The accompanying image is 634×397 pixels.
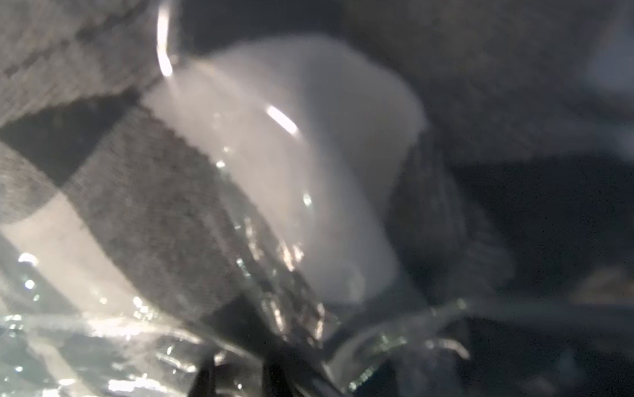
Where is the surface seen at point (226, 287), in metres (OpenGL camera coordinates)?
(-0.021, -0.019, -0.086)

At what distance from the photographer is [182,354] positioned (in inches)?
3.89

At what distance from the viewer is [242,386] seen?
100 millimetres

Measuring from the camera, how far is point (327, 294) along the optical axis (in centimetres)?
8.1

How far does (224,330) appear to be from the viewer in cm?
9.3

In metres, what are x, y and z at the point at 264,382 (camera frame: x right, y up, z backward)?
(-0.013, -0.040, -0.088)

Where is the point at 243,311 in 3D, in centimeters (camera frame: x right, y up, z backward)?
(-1.8, -2.5, -8.8)

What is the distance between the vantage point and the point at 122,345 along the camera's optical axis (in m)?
0.10

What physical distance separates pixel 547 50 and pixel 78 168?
2.89 inches

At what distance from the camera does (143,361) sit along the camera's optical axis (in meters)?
0.10

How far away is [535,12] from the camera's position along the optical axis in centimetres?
5.3

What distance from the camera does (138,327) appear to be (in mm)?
96

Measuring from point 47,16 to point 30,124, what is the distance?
0.02 meters

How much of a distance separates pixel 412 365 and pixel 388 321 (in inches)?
0.44

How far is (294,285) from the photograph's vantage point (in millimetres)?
82

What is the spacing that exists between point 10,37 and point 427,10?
59 mm
